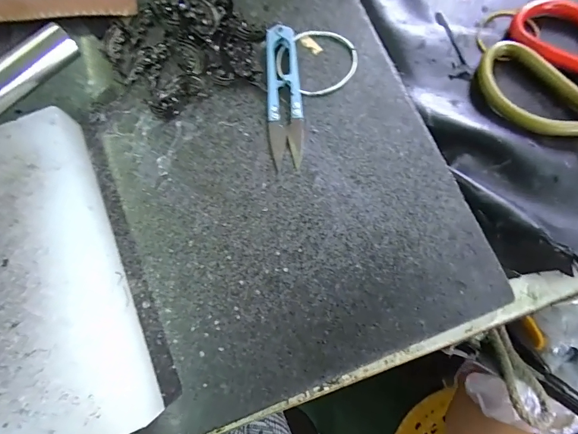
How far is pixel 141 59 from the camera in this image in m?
0.241

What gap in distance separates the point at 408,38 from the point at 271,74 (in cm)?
11.7

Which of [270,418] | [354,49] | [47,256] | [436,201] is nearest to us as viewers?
[47,256]

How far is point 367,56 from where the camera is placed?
0.239m

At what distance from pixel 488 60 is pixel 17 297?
34.2cm

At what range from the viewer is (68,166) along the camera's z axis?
20.7 cm

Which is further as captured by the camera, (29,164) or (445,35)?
(445,35)

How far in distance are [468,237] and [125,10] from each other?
11.51 inches

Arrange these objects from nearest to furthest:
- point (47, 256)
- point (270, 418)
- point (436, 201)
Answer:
point (47, 256) → point (436, 201) → point (270, 418)

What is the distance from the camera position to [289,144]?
224 millimetres

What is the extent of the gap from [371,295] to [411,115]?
126 millimetres

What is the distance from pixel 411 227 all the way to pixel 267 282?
0.098m

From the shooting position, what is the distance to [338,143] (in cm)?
22.5

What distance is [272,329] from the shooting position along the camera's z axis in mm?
202

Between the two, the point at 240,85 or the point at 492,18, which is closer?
the point at 240,85

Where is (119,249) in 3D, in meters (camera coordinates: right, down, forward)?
(-0.109, 0.021, 0.213)

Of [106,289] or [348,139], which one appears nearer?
[106,289]

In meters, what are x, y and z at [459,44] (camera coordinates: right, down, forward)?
(0.132, -0.133, 0.257)

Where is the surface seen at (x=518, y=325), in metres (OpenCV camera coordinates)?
(0.202, 0.095, 0.291)

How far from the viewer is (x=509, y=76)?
25.4cm

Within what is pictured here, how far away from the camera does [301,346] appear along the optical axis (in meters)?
0.199

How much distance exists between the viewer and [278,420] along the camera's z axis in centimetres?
40.0

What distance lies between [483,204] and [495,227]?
1.7 cm
